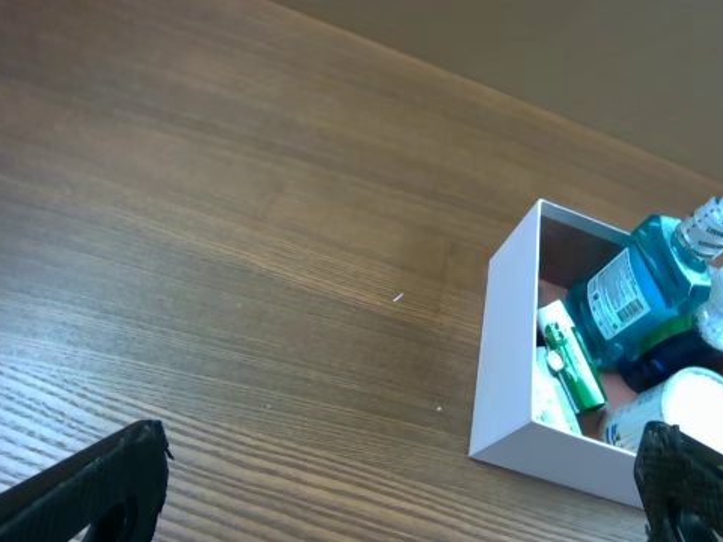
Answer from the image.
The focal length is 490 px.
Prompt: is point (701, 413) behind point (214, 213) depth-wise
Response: No.

